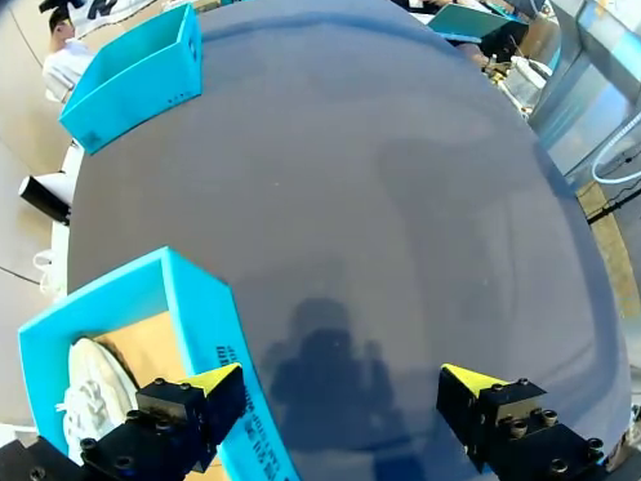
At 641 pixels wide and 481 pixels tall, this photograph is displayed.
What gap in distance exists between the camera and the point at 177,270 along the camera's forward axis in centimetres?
19.6

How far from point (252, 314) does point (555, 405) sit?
18.46 inches

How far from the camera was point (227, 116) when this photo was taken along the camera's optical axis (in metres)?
0.434

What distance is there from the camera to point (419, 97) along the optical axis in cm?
44.5

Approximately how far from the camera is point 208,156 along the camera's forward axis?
0.401m

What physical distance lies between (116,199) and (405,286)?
0.495m

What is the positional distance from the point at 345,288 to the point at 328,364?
92 millimetres

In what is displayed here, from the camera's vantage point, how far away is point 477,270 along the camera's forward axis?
32.1 centimetres

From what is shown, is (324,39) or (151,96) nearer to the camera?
(151,96)

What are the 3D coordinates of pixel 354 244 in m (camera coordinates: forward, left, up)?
(0.339, -0.042, -0.005)

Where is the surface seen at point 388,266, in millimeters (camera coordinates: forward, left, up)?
(327, -84, -31)

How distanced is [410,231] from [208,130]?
1.224 feet

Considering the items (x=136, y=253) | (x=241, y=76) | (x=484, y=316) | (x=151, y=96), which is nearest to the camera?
(x=484, y=316)

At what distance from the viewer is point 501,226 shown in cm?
34.4

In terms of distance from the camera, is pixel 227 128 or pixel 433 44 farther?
pixel 433 44

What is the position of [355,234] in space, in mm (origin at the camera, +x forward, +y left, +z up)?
(344, -44, 8)

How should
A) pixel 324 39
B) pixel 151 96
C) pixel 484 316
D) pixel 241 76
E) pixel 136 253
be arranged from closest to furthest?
pixel 484 316 < pixel 136 253 < pixel 151 96 < pixel 241 76 < pixel 324 39

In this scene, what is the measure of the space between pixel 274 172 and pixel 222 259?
14.3 cm

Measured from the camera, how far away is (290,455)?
0.805 ft

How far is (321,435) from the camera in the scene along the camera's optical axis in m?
0.255

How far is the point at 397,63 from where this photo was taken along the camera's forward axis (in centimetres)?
49.0

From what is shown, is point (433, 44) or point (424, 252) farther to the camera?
point (433, 44)

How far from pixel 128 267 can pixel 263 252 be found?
0.578ft
